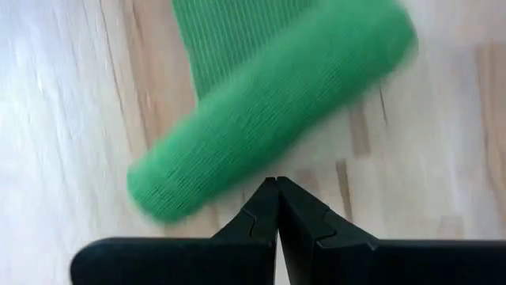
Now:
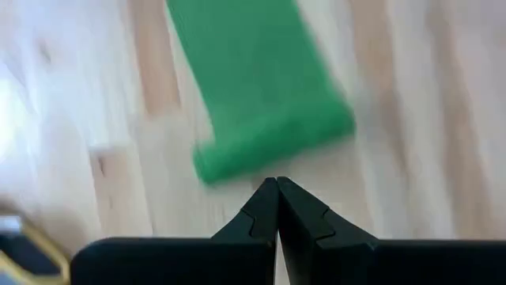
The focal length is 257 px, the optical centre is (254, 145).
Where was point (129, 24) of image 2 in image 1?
[135, 105]
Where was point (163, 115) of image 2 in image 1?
hidden
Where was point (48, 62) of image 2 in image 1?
out of view
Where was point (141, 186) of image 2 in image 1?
out of view
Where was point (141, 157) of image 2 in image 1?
out of view
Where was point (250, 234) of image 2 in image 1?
on the gripper
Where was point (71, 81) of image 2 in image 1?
[40, 196]
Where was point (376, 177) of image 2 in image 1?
out of view
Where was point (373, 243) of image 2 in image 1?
on the gripper
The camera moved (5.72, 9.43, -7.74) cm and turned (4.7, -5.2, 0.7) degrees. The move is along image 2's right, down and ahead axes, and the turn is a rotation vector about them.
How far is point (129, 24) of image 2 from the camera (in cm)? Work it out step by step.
In image 1: (135, 105)
Lens distortion: small
Without the rotation = (135, 105) rotated by (-4.7, 5.2, -0.7) degrees = (163, 129)
Disparity in y = 129 - 24 = 105 px
Pixels from centre = 129 - 145 = -16 px
Depth = (focal length * move down - pixels from centre * move ahead) / disparity = (257 * 9.43 - (-16) * (-7.74)) / 105 = (2423.51 - 123.84) / 105 = 2299.67 / 105 = 21.9 cm
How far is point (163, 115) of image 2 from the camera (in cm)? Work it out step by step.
In image 1: hidden, so can't triangulate
Estimated depth: about 21.1 cm
